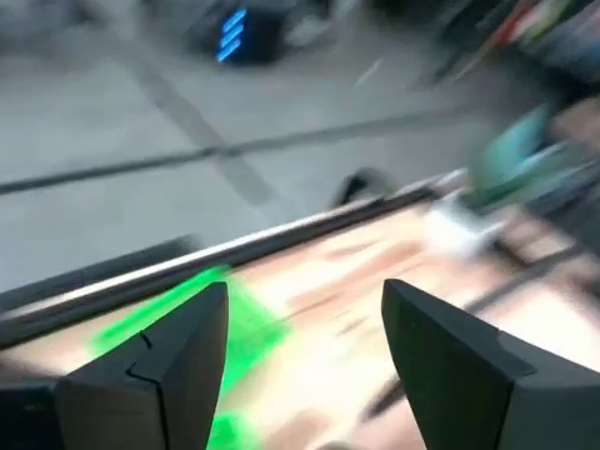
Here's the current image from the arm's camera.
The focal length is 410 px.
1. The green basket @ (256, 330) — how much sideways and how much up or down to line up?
2.3 cm left; 19.8 cm down
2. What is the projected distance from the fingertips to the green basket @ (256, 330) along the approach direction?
27.9 cm
